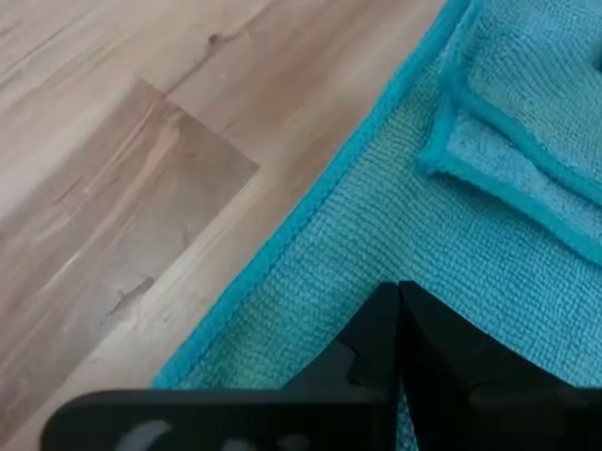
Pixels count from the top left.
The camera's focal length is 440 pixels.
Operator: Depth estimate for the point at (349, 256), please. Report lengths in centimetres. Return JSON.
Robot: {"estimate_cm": 11.0}
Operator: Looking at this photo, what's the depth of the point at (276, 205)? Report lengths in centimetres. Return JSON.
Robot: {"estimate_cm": 11.5}
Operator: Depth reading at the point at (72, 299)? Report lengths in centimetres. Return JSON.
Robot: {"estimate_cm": 10.3}
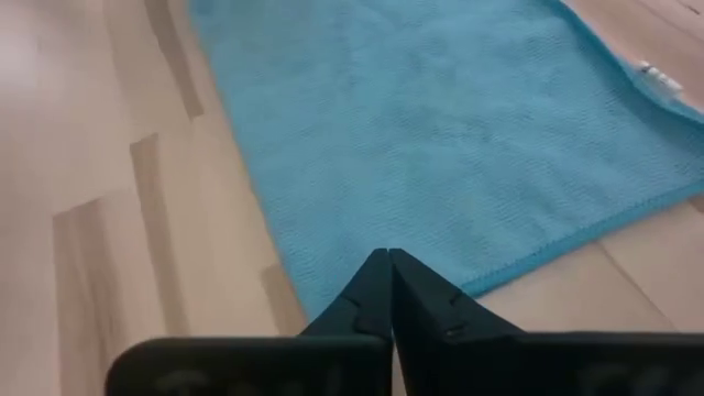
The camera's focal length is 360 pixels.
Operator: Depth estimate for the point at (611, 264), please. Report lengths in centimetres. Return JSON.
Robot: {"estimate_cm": 13.9}
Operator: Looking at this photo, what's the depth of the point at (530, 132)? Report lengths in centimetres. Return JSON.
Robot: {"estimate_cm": 17.2}
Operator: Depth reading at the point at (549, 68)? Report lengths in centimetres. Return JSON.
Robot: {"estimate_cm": 18.9}
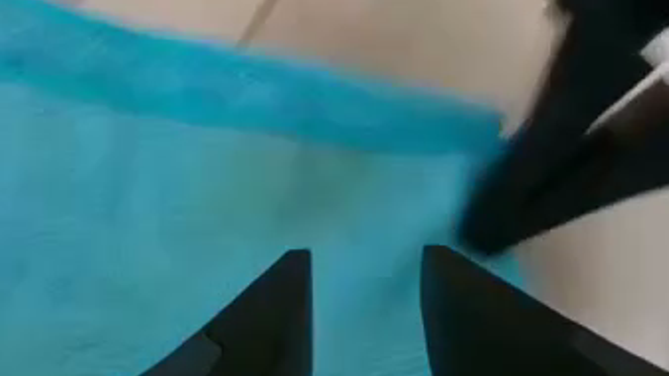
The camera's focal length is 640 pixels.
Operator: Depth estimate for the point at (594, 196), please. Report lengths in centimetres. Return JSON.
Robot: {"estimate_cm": 16.8}
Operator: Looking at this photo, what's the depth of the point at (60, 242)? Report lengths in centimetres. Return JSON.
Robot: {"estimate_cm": 15.2}
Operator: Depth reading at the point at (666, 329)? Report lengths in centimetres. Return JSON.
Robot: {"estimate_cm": 21.4}
